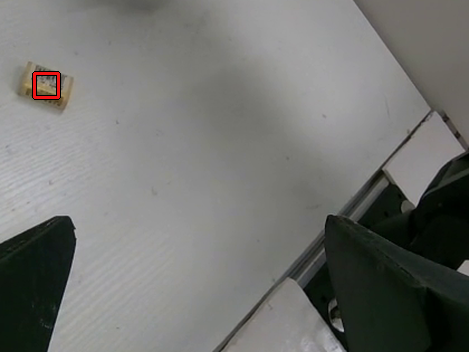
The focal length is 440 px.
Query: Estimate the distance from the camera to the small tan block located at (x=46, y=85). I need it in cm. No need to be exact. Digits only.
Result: 30
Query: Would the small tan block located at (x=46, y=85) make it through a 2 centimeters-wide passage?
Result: no
